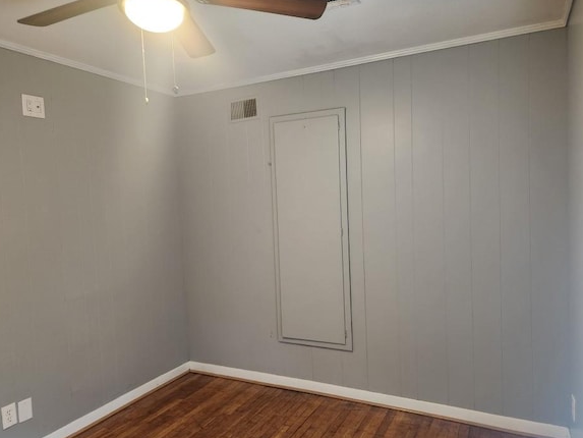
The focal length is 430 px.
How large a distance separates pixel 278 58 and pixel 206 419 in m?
2.49

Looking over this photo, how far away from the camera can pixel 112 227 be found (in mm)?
3057

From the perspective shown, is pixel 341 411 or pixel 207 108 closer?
pixel 341 411

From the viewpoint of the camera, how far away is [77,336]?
110 inches

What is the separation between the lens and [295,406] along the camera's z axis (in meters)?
3.02

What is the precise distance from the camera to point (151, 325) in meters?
3.36

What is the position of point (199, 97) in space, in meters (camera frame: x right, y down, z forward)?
(-0.76, -1.01, 3.56)

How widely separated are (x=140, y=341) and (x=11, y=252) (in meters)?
1.20

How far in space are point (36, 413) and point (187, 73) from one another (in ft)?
8.04

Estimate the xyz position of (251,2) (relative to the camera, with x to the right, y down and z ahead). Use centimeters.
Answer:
(-15, -81, 161)

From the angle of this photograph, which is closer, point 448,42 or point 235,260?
point 448,42

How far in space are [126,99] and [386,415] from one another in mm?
2886

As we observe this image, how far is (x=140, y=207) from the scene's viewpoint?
3295 millimetres

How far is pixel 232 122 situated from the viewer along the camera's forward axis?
11.3 feet

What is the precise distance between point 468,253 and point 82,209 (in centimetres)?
252

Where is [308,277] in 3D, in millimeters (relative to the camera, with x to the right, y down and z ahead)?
(128, 434, 3186)

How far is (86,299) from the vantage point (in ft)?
9.36

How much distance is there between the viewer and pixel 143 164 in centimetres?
333

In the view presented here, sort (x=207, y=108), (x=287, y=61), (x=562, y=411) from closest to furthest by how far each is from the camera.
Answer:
(x=562, y=411), (x=287, y=61), (x=207, y=108)

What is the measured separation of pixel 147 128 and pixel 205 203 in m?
0.74

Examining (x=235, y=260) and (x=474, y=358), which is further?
(x=235, y=260)

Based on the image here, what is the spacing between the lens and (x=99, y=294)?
2.94 metres

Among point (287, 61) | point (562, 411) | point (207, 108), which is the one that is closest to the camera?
point (562, 411)
